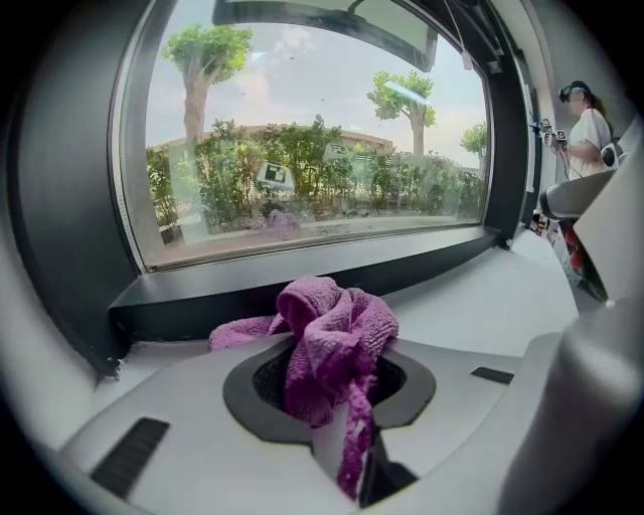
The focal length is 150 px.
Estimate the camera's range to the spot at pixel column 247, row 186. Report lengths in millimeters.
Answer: Roughly 168 mm.
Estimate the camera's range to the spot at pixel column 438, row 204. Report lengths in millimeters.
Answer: Roughly 288 mm.
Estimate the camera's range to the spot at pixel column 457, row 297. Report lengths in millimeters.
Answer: Roughly 174 mm.
